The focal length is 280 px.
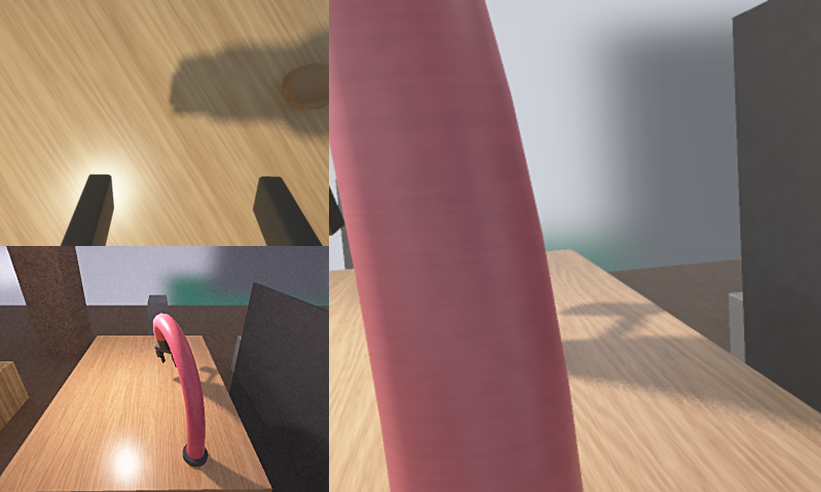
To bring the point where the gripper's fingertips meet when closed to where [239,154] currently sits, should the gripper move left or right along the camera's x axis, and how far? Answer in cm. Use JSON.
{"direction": "right", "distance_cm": 6.0}

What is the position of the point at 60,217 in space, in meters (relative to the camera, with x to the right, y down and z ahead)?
(-0.097, 0.088, 0.259)

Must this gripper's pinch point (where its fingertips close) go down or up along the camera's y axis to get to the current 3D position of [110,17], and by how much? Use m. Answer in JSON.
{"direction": "up", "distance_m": 0.128}

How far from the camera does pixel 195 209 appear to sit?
259mm

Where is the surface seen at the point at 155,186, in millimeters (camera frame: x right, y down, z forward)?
(-8, 59, 258)

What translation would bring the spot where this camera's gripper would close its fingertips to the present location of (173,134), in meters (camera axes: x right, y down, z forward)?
(-0.002, -0.022, 0.125)

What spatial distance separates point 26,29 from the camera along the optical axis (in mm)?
250

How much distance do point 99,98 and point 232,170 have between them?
0.139 meters

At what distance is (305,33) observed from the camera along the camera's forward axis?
0.251 m

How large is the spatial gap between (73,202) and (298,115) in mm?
223

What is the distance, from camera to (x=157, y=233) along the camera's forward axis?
26.0 centimetres

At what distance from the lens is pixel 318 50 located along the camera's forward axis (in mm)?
252

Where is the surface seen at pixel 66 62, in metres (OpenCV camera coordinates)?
(-0.089, -0.055, 0.252)

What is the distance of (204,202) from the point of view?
0.848 ft

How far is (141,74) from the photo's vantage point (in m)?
0.253

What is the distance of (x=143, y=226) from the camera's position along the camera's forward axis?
10.21 inches

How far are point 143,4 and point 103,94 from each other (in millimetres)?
88

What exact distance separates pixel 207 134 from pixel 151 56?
0.087m

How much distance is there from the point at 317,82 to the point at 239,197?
0.121 m

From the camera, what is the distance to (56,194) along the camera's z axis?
0.258 meters

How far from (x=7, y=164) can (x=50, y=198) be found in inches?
1.97

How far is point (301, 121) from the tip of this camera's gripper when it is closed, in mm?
174
